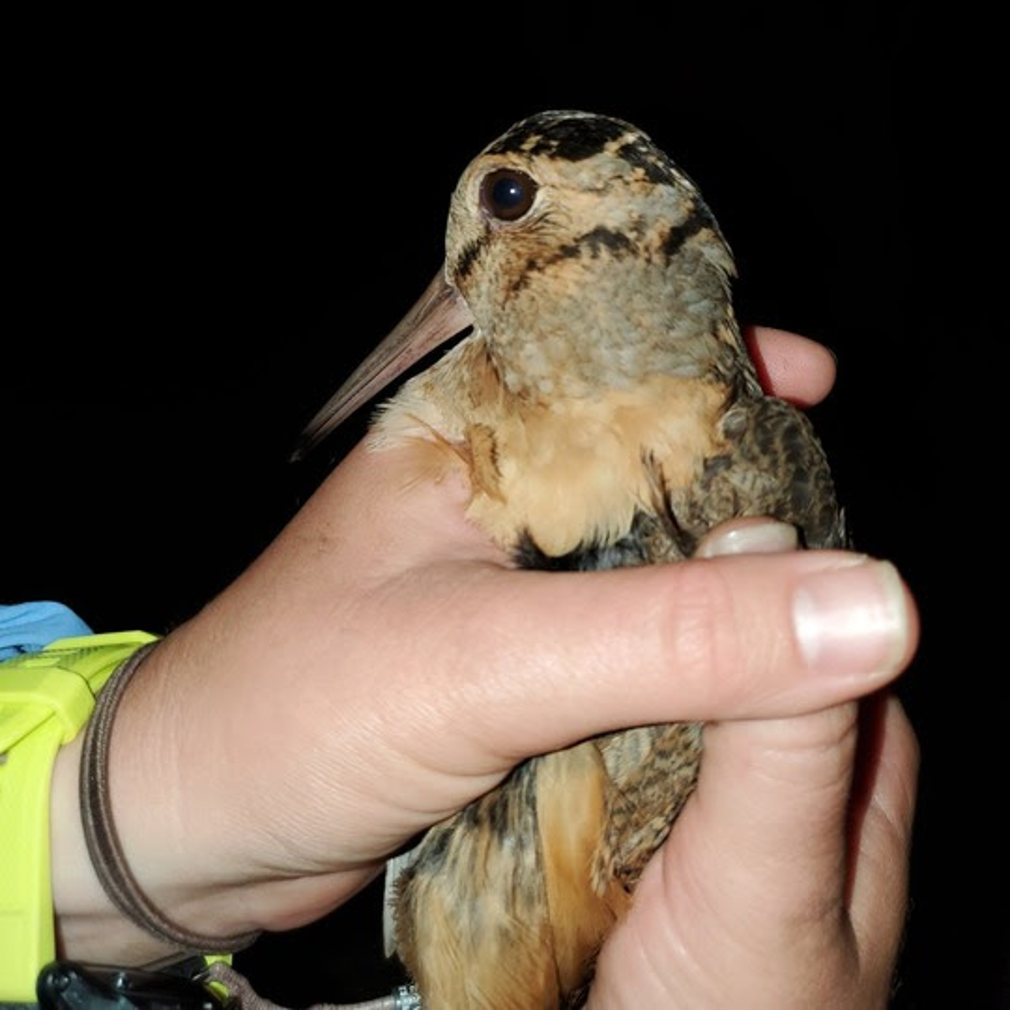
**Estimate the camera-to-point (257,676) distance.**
0.24 m

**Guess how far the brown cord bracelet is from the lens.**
0.25 m

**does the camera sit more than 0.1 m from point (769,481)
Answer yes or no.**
yes

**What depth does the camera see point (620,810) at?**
0.25 m

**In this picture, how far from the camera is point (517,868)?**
0.26 m

